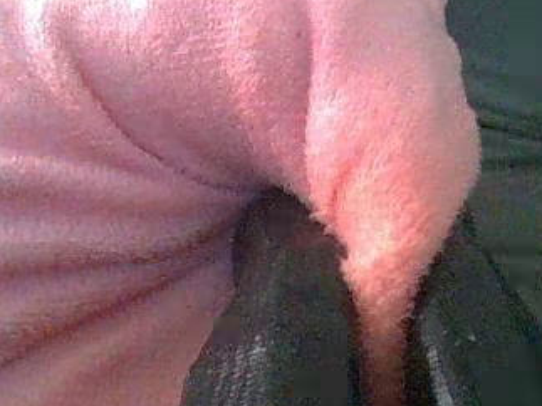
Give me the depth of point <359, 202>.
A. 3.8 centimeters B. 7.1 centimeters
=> B
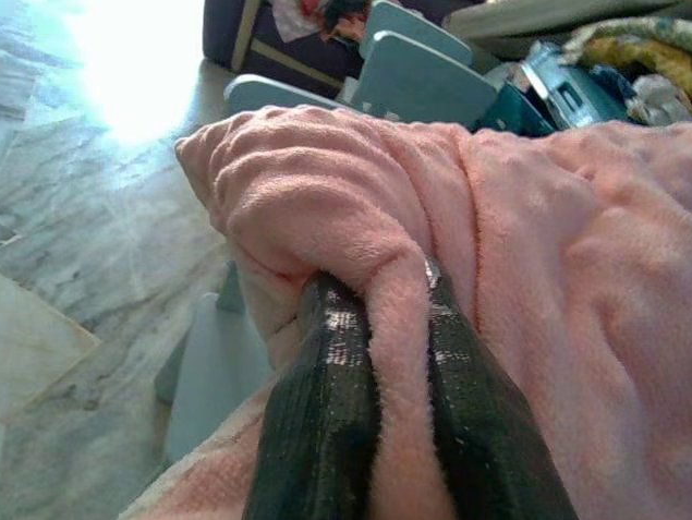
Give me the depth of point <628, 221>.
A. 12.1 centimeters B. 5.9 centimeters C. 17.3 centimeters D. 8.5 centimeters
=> A
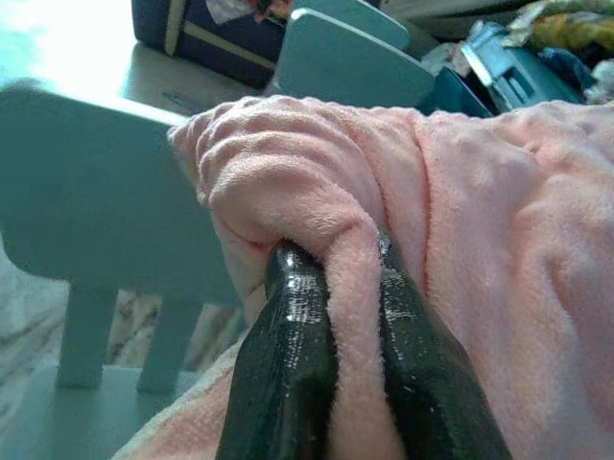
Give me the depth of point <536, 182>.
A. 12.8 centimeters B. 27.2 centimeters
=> A
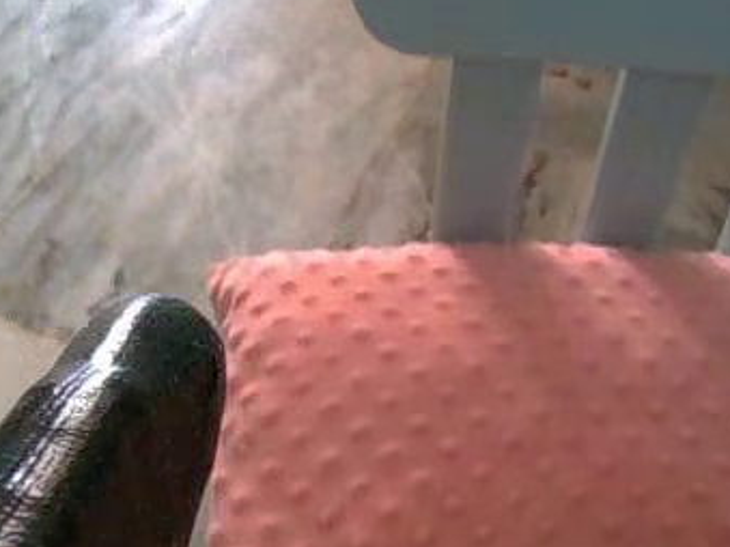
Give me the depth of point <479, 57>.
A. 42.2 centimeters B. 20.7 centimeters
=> A
